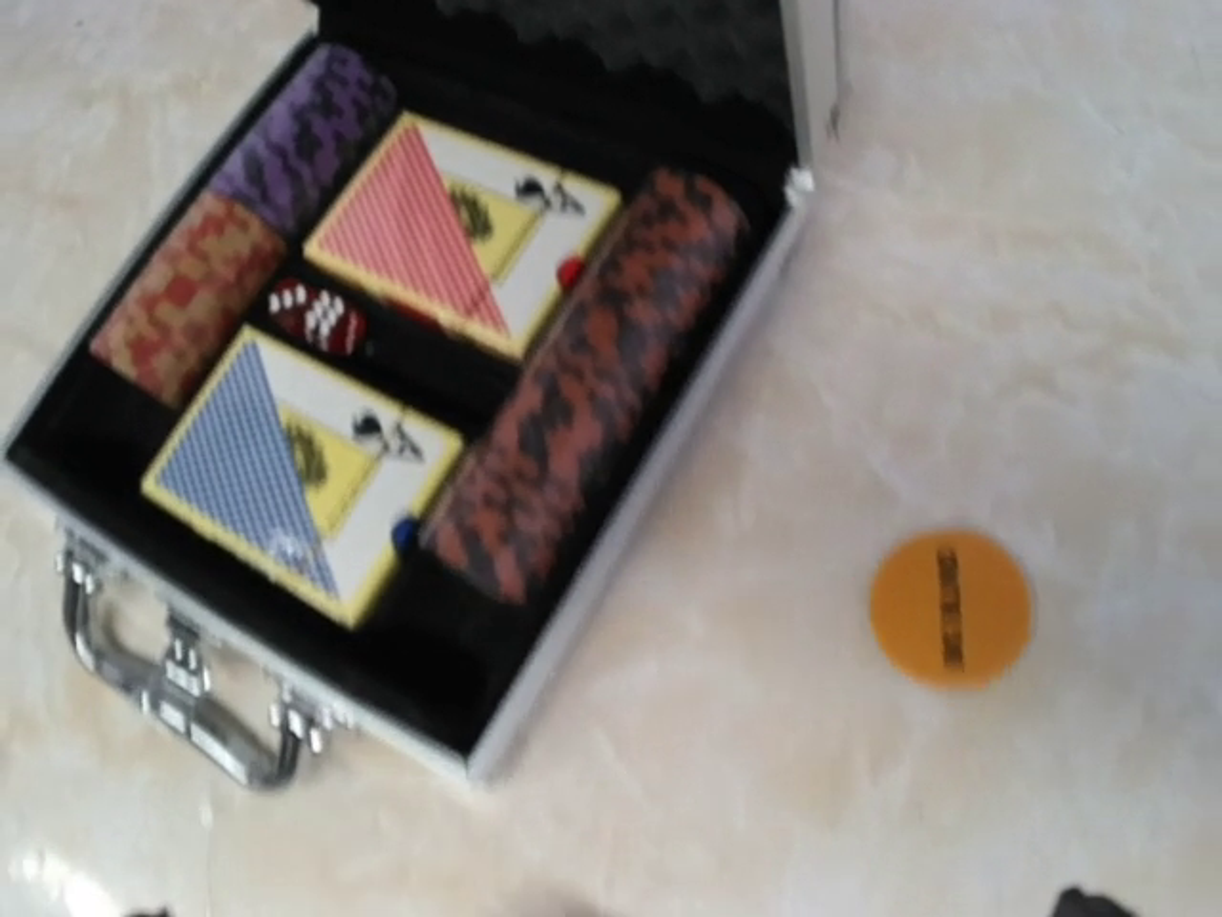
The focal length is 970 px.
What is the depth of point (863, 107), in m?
0.345
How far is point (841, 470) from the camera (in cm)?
30.0
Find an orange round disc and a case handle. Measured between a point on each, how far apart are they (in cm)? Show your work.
Orange round disc: pixel (948, 600), depth ≈ 28.1 cm
Case handle: pixel (172, 688), depth ≈ 28.4 cm
Offset in the image plane ≈ 23.9 cm
Depth offset = 28.4 - 28.1 = 0.3 cm
Total distance = √(offset in the image plane² + depth offset²) = √(23.9² + 0.3²) = 23.9 cm
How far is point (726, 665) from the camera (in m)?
0.284
